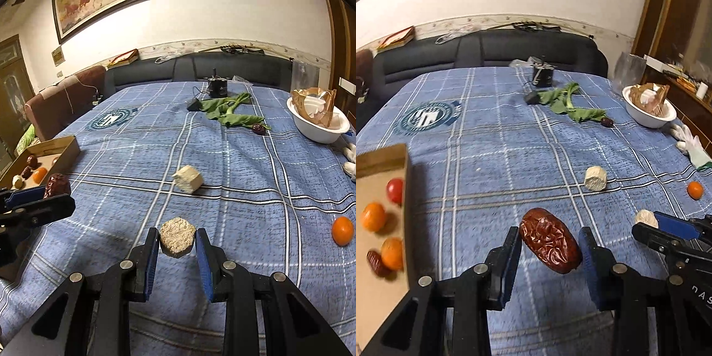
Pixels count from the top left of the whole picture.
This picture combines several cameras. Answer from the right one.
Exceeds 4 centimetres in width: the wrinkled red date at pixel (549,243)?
No
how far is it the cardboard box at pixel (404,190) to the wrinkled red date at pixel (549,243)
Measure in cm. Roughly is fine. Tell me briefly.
My estimate is 16 centimetres.
